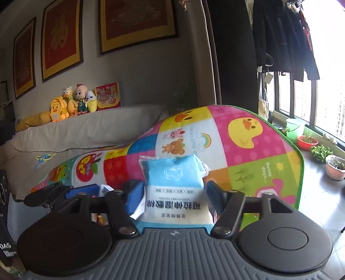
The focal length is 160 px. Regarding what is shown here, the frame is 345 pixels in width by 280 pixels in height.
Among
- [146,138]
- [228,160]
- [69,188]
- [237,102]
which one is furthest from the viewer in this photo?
[237,102]

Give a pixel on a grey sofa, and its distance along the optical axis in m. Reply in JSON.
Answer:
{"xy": [86, 129], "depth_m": 1.191}

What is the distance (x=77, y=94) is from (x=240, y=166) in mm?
1469

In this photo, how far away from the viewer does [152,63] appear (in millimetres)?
1157

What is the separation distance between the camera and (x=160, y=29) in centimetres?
103.5

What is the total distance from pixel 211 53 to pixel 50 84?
1.743 meters

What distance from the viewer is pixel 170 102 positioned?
1.146m

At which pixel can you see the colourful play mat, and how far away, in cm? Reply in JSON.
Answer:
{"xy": [248, 151], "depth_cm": 43.5}

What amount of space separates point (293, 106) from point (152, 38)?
9.000ft

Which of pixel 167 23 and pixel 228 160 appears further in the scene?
pixel 167 23

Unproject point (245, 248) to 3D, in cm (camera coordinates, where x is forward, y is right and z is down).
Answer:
(4.4, 2.5, 3.6)

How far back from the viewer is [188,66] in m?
1.129

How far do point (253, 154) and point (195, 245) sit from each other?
43.7cm

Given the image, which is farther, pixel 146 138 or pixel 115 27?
pixel 115 27

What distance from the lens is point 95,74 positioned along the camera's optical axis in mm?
1245

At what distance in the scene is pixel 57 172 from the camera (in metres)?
0.618

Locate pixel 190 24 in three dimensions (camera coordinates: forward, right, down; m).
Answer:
(0.628, 0.077, -0.589)

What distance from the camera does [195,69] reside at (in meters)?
0.727

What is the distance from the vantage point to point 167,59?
1134 mm
